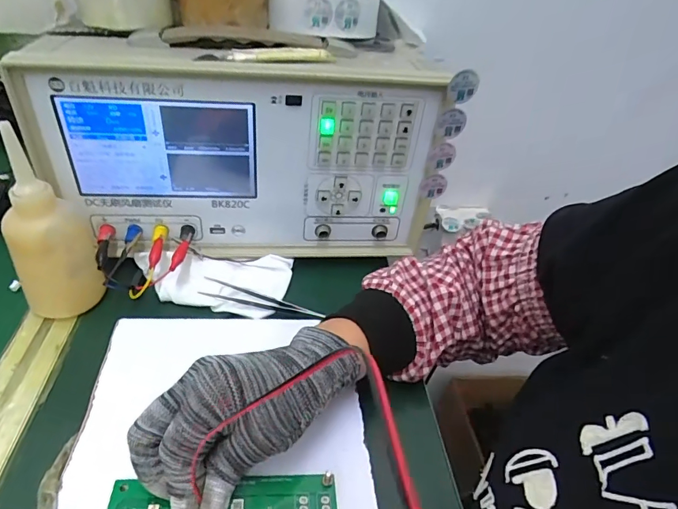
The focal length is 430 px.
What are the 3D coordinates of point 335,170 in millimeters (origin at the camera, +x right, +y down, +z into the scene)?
(-3, -77, 399)

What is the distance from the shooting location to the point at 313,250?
0.45m

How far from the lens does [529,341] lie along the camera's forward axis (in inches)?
13.56

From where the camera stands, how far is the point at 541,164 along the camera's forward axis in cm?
63.1

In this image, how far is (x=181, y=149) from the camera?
370mm

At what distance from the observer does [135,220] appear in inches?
15.94

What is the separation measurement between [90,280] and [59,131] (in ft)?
0.41

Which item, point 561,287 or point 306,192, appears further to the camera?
point 306,192

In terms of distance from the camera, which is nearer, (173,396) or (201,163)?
(173,396)

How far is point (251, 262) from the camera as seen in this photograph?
43.5 cm

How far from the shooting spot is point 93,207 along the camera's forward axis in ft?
1.28

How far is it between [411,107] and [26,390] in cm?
38.0

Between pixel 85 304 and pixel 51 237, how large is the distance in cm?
6.9

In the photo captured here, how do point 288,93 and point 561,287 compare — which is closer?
point 561,287

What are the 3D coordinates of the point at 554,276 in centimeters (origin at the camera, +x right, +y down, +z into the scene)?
(15.3, 1.6, 31.5)

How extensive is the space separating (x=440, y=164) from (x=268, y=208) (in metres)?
0.21

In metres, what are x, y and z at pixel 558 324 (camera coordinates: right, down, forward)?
(0.159, 0.051, 0.323)

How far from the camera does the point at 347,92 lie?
0.35 metres

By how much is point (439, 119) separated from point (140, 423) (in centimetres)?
31.8

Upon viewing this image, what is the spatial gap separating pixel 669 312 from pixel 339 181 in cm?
26.7

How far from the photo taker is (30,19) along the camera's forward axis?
462 mm

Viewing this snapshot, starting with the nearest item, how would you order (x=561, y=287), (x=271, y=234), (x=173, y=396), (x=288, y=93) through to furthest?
(x=173, y=396) < (x=561, y=287) < (x=288, y=93) < (x=271, y=234)

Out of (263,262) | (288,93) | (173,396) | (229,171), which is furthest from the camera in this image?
(263,262)
